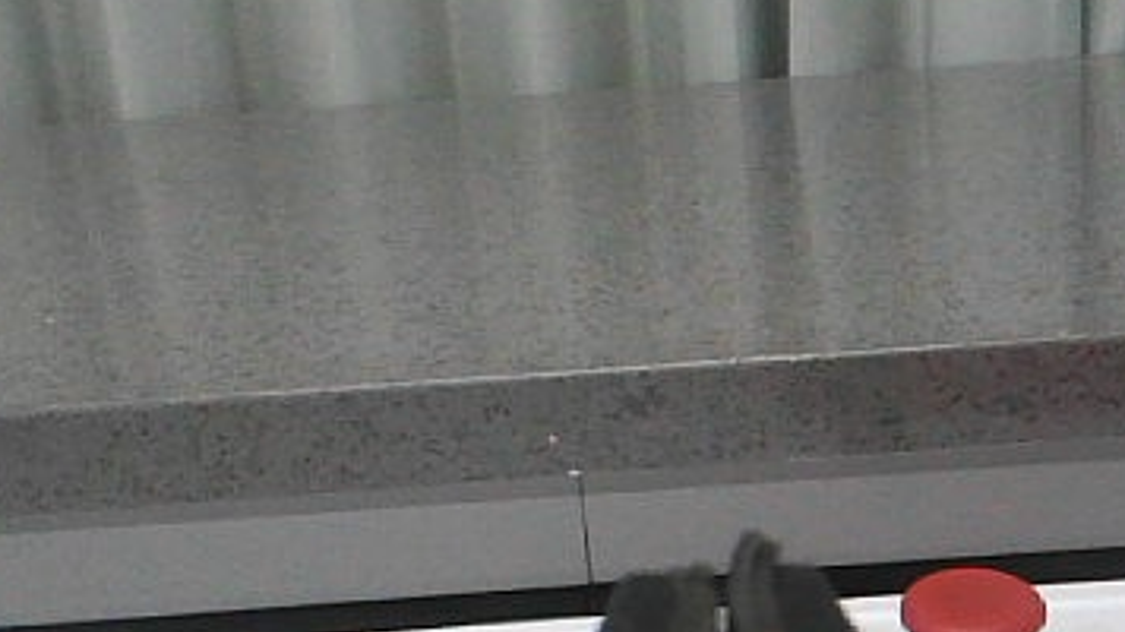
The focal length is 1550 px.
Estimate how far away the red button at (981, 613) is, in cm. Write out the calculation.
Physical size ≈ 3.7 cm
Edges: (902, 613), (1044, 613)
Size in pixels = 1044 − 902 = 142 px
Distance from the camera = focal length × physical size / size in pixels = 1550 × 3.7 / 142 = 40.4 cm
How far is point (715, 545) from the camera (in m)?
0.583
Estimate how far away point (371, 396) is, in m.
0.554
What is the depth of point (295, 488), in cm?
56.5
